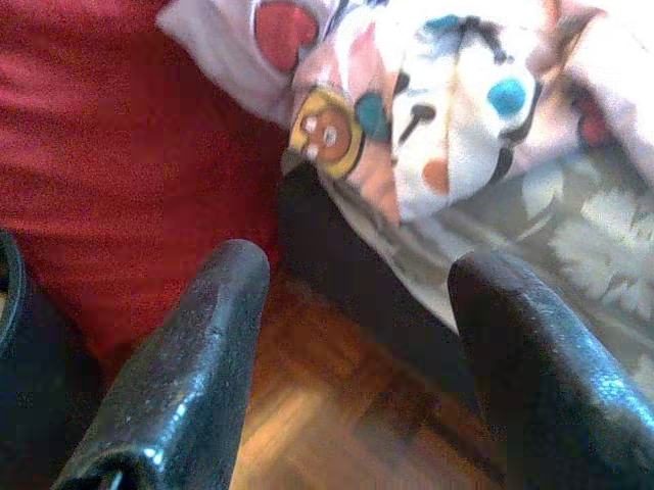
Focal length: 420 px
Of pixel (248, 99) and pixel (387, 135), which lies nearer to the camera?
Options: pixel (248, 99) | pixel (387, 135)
pixel (387, 135)
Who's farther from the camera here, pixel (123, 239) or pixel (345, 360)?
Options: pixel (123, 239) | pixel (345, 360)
pixel (345, 360)
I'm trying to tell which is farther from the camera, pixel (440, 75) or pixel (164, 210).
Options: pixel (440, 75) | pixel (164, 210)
pixel (164, 210)
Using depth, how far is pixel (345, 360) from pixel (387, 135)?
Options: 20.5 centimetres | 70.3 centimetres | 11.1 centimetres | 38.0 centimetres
38.0 centimetres
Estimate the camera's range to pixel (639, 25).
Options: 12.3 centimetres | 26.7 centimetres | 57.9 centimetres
26.7 centimetres
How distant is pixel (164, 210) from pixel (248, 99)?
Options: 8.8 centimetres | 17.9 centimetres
17.9 centimetres
